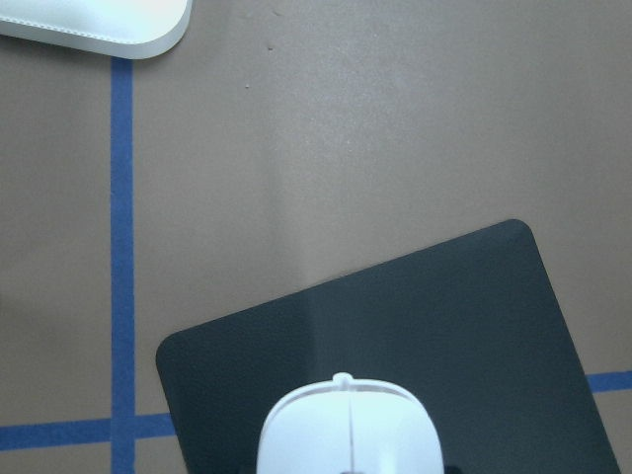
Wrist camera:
The surface at [626, 405] and the surface at [95, 293]: which of them is farther from the lens?
[A] the surface at [626, 405]
[B] the surface at [95, 293]
[A] the surface at [626, 405]
Kindly provide the distance between the surface at [508, 126] and the surface at [626, 405].
[A] 12 centimeters
[B] 17 centimeters
[B] 17 centimeters
Can you tell how far the surface at [275, 83] is from the camera?
[A] 44 centimeters
[B] 80 centimeters
[C] 13 centimeters
[D] 24 centimeters
[D] 24 centimeters
